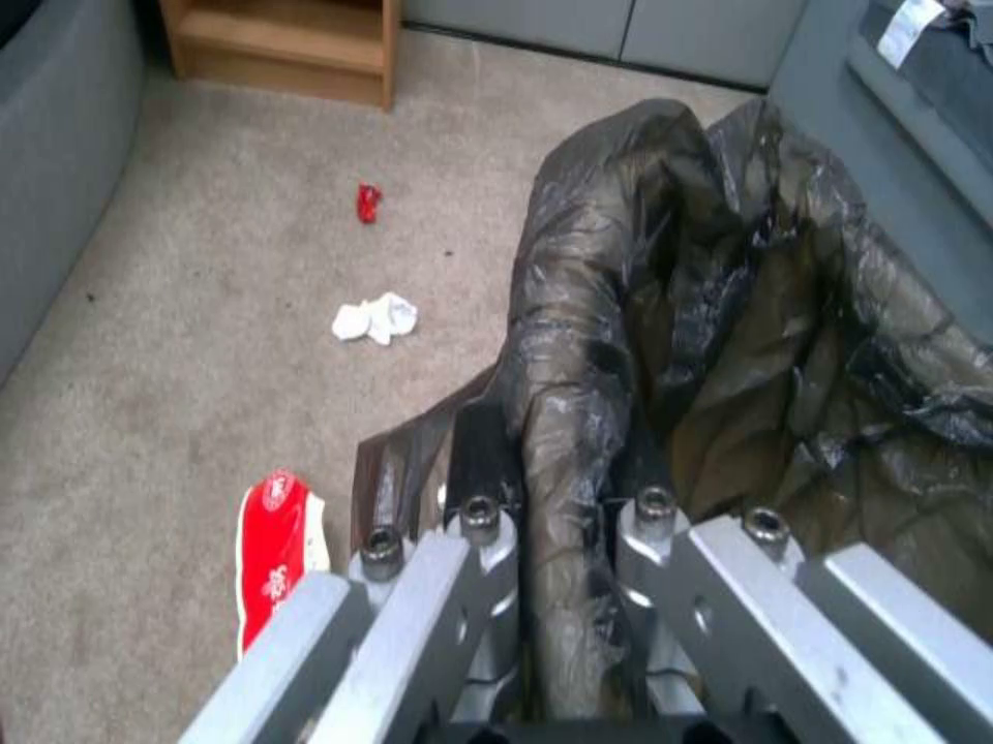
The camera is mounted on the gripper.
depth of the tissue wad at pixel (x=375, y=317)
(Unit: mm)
Roughly 706 millimeters from the viewpoint.
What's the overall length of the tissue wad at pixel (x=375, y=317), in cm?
Somewhere around 11.7 centimeters.
